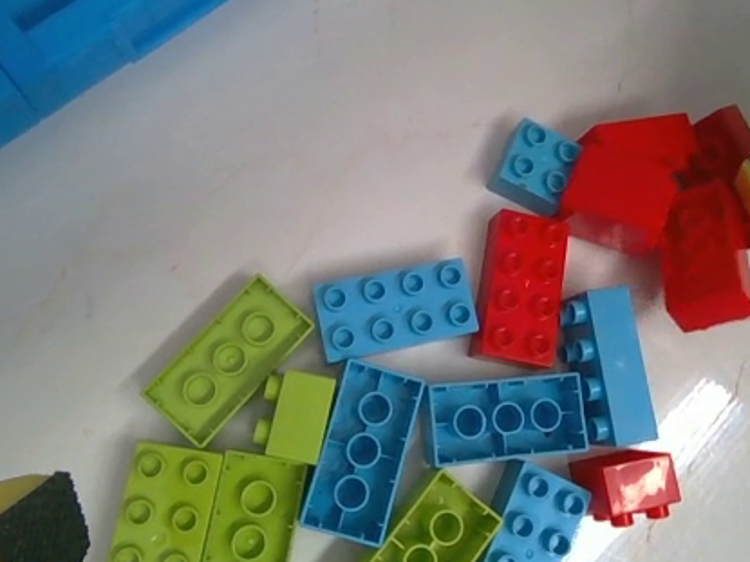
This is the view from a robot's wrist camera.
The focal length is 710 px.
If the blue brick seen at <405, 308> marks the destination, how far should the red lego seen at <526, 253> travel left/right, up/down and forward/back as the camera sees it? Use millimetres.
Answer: 51 millimetres to the left, 22 millimetres down, 16 millimetres back
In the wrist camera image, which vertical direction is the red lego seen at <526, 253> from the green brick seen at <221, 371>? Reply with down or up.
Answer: up
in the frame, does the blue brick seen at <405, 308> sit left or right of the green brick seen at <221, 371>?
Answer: right
